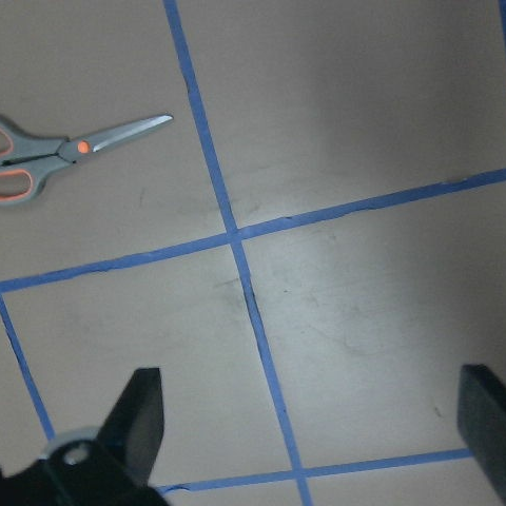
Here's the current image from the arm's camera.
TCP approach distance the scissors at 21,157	26.8 centimeters.
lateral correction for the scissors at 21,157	Left.
